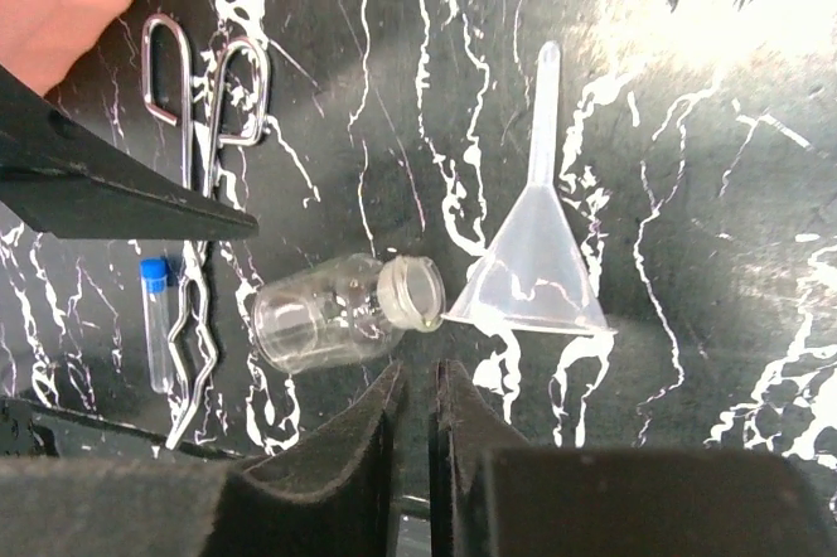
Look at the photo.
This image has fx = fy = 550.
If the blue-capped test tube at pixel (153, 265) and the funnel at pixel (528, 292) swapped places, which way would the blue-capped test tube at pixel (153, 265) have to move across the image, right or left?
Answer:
right
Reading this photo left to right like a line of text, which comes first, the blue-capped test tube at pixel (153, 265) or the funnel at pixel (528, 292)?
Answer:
the blue-capped test tube
